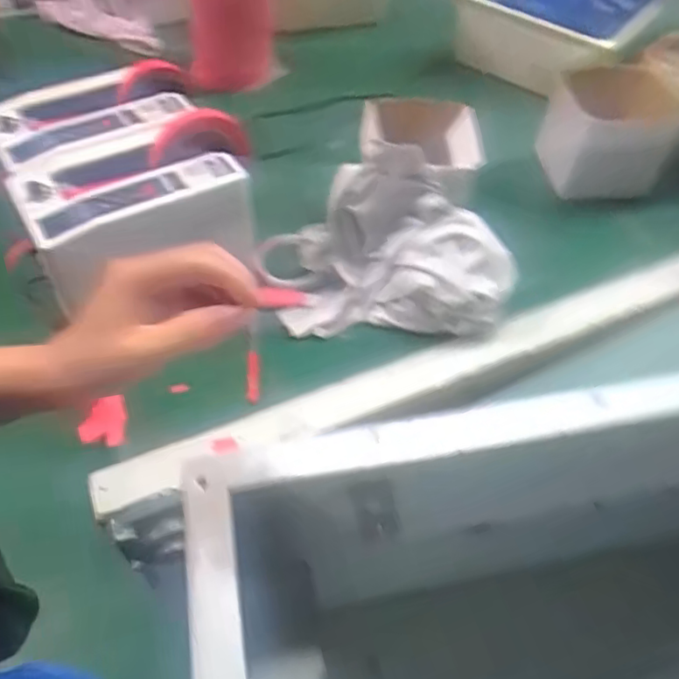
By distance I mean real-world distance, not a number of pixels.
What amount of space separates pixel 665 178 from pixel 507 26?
373 millimetres

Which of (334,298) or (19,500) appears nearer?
(19,500)

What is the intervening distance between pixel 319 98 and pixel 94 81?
1.192 ft

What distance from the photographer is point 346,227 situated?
68.1 cm

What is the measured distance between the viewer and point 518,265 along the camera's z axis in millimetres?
736

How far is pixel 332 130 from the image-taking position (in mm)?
864

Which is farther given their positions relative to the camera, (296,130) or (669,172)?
(296,130)

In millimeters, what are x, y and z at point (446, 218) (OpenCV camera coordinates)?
(116, -131, 639)

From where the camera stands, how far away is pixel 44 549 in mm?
508

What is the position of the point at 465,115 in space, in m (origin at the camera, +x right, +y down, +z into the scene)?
(0.157, -0.281, 0.741)

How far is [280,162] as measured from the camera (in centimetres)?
86.7

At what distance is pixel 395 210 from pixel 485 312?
15.1 centimetres

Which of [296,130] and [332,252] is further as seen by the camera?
[296,130]

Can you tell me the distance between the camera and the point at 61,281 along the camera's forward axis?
54.8cm

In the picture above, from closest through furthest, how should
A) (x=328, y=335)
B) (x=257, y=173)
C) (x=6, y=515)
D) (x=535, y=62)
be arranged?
(x=6, y=515)
(x=328, y=335)
(x=257, y=173)
(x=535, y=62)

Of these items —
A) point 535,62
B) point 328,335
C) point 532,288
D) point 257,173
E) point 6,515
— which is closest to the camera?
point 6,515

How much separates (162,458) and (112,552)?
0.304 feet

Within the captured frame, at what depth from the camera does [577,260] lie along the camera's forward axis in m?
0.721

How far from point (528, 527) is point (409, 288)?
30.6cm

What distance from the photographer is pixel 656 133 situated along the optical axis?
2.463ft

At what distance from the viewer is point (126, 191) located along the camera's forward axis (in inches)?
23.02

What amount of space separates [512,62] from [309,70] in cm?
33.6

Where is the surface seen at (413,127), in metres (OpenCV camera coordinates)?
(0.092, -0.263, 0.733)
